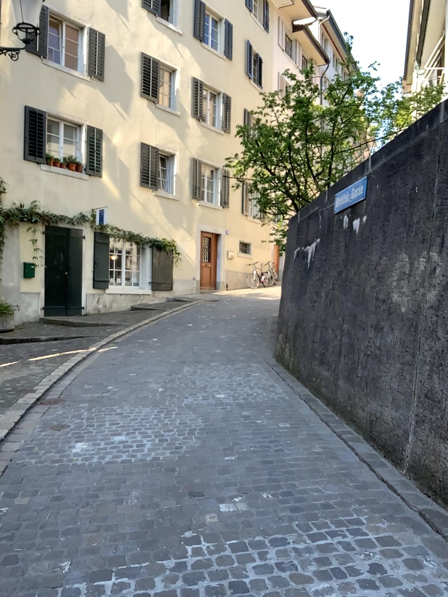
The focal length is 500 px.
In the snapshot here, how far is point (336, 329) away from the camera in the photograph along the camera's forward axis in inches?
191

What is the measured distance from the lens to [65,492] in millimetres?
3031

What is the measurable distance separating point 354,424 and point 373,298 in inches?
41.5

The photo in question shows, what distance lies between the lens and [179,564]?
7.48 ft

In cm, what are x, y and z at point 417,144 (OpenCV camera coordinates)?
(136, -107, 353)

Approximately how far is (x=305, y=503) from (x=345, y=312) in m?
2.17

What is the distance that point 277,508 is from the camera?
282cm

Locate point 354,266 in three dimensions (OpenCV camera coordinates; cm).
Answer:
(118, -28, 455)

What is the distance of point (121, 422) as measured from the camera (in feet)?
14.4

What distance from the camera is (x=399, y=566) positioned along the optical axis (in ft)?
7.46

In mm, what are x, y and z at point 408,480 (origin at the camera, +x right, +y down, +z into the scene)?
(1139, 1141, 3109)

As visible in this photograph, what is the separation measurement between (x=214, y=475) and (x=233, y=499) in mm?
358

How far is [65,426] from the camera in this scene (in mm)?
4258

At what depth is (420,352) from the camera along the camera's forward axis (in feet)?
10.6

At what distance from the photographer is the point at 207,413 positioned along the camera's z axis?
4691 mm

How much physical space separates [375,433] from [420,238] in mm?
1468

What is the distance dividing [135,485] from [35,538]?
73 cm

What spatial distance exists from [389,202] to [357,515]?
7.75ft
